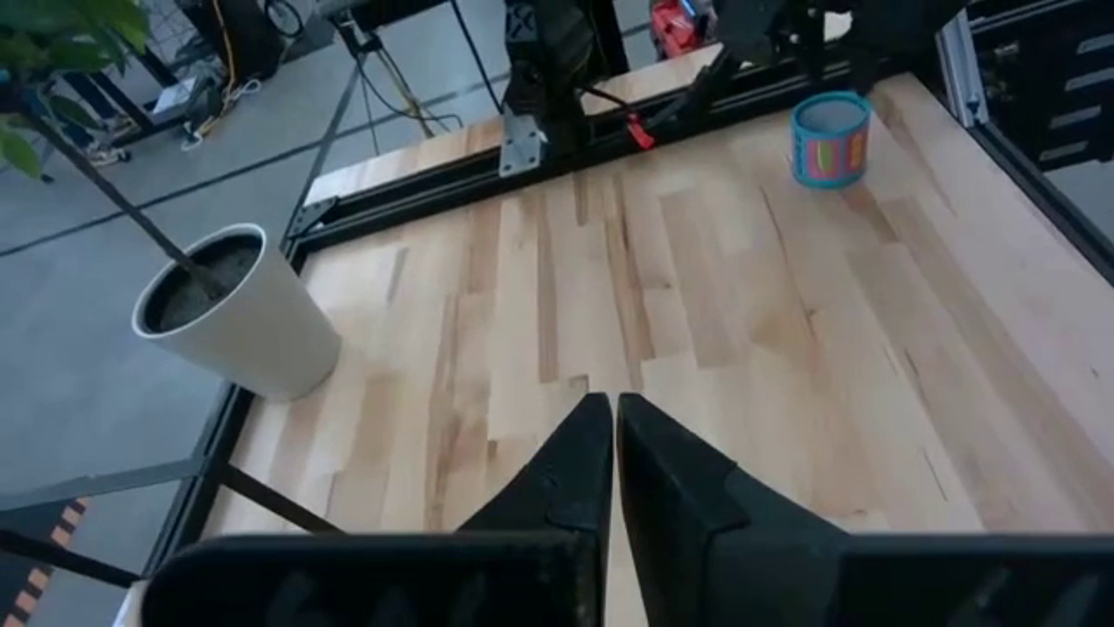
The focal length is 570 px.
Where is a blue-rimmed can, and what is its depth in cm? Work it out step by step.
Pixel: (832, 114)
Edges: (831, 93), (831, 187)
Span in the image = 187 - 93 = 94 px
Physical span: about 8.2 cm
Depth = focal length * physical span / span in the image = 570 * 8.2 / 94 = 49.7 cm
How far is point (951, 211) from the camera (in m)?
0.456
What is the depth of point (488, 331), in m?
0.540
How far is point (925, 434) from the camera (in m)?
0.355
